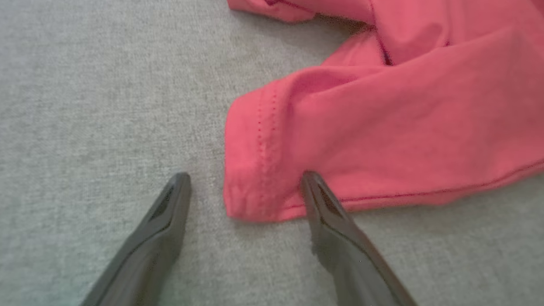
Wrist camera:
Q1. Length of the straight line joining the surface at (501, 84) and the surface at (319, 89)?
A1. Around 2.8 in

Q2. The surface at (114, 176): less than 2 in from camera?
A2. No

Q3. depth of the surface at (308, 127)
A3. Around 3.9 in

